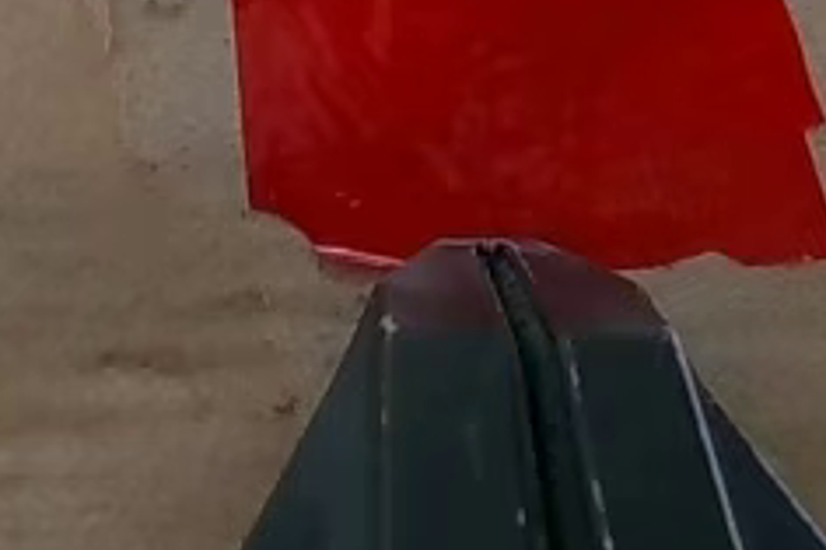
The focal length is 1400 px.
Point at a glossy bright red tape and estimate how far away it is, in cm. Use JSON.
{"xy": [544, 43], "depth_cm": 11.4}
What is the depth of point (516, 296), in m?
0.08
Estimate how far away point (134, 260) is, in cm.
10.6
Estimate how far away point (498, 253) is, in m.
0.09
